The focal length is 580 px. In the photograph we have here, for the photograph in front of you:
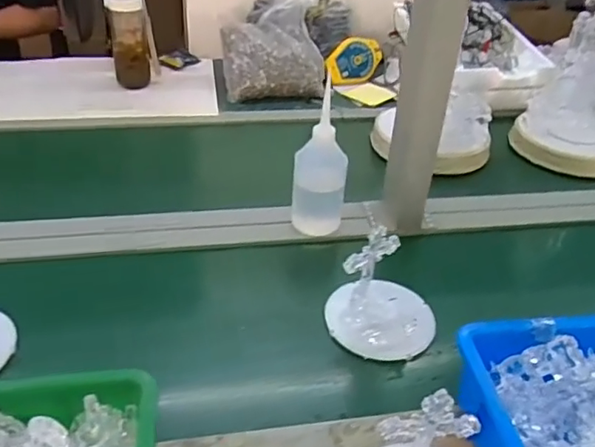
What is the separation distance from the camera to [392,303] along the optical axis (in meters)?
0.717

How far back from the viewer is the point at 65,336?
96.3 cm

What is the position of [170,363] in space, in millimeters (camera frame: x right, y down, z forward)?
(-220, 242, 996)

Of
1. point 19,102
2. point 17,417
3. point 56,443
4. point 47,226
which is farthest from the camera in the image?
point 19,102

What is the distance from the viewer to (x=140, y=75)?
124.7 centimetres

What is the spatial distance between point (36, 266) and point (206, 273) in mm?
275

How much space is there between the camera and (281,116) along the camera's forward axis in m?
1.219

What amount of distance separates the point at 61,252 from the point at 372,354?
0.553 metres

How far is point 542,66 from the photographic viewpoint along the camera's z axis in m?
1.239

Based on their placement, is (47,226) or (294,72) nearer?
(47,226)

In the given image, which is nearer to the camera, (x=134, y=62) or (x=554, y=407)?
(x=554, y=407)

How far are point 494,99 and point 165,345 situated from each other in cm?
80.8

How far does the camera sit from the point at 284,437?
1.854 feet

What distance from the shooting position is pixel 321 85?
126.2 cm

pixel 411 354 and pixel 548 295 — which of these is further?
pixel 548 295

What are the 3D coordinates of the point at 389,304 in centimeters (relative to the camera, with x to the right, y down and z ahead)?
(11.5, 10.1, 71.7)

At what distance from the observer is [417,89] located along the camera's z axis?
0.747 m

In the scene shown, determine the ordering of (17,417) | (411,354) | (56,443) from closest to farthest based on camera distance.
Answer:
(56,443), (17,417), (411,354)

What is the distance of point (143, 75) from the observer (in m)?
1.250

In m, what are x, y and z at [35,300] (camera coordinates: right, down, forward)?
(-0.429, 0.125, 0.943)

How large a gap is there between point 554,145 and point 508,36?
37.6 cm

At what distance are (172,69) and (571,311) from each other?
1.056 meters

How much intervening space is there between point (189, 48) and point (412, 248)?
32.53 inches
